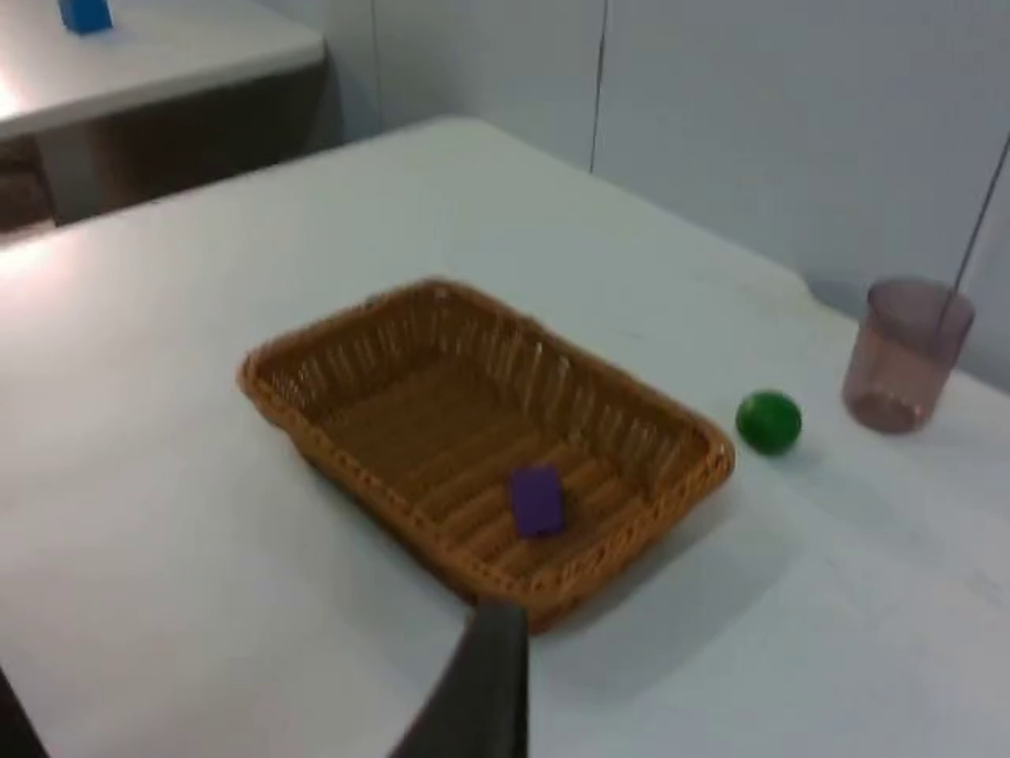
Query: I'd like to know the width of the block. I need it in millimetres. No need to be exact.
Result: 32mm
